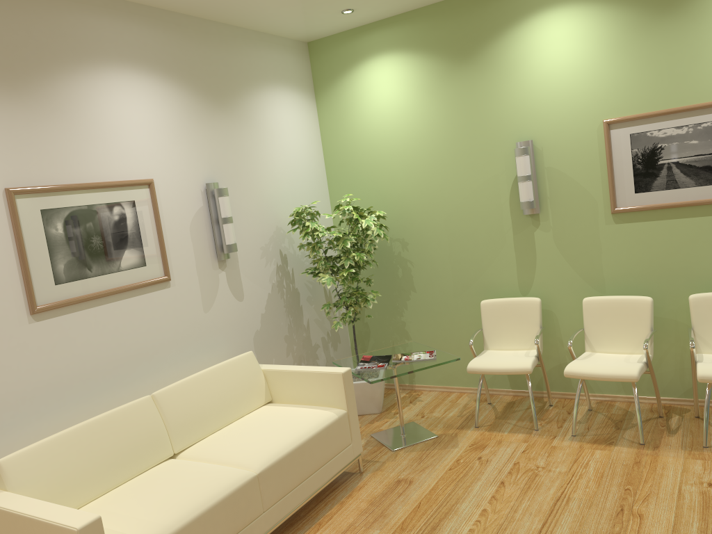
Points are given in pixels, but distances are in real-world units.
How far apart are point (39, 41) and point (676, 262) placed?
174 inches

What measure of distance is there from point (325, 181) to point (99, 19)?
253 cm

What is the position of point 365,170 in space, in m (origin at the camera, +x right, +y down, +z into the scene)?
(0.09, -0.89, 5.69)

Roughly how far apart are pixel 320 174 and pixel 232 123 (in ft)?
3.96

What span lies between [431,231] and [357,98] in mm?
1392

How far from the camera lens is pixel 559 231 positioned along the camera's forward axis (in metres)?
4.88

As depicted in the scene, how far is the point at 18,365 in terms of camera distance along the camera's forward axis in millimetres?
3324

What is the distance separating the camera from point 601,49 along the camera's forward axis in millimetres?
4499

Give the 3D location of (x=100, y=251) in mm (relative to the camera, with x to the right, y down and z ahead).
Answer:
(-1568, -96, 3785)

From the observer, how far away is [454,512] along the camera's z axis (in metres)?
3.57

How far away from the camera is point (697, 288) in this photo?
444cm

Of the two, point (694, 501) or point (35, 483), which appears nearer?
point (35, 483)

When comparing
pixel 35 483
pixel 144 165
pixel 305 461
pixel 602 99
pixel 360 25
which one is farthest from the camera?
pixel 360 25

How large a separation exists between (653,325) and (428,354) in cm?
161

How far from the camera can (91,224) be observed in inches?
147

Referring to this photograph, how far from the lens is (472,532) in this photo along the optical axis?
3337mm

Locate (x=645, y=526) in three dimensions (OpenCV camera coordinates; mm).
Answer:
(1495, 1337, 3183)

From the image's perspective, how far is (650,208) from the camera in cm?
449

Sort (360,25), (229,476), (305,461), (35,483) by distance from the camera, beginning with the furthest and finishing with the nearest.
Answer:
1. (360,25)
2. (305,461)
3. (229,476)
4. (35,483)

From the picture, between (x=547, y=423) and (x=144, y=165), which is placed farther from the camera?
(x=547, y=423)

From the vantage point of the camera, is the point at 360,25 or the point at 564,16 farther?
the point at 360,25

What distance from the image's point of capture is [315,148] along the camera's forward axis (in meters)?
5.79

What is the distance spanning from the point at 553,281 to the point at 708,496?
1.99 metres
